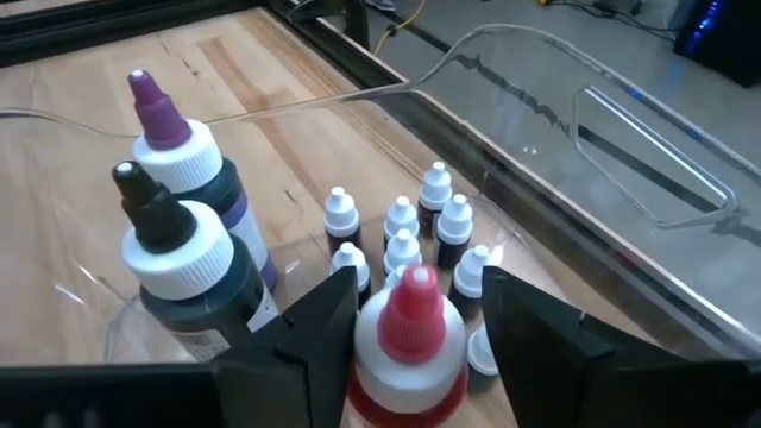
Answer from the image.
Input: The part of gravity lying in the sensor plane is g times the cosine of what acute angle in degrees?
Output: about 49 deg
